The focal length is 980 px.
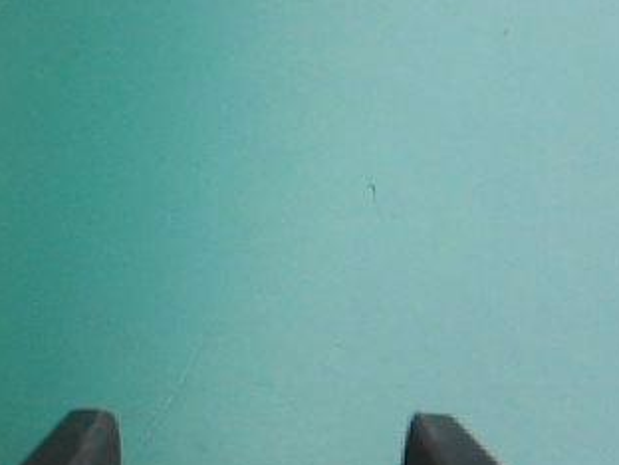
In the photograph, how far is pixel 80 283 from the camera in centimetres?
39.3

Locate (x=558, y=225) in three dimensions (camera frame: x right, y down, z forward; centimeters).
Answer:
(9.6, -0.3, 38.6)

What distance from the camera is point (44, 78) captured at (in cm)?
42.7

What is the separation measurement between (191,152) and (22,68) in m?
0.090

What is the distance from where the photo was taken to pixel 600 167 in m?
0.392

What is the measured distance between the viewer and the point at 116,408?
374mm

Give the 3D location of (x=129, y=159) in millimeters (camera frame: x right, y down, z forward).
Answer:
(-76, -31, 410)

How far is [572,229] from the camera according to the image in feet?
1.262

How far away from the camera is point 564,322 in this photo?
1.222ft

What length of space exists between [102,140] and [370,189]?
117 mm

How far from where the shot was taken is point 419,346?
0.373 m

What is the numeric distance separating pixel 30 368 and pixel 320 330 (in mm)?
115

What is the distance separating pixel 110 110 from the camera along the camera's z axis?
1.375ft

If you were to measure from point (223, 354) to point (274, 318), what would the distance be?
0.96 inches

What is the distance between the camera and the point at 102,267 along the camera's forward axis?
1.294 feet

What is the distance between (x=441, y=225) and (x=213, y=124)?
10.5 centimetres

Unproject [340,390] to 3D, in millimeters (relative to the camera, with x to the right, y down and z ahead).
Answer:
(11, 59, 370)

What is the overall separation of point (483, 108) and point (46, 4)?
201mm
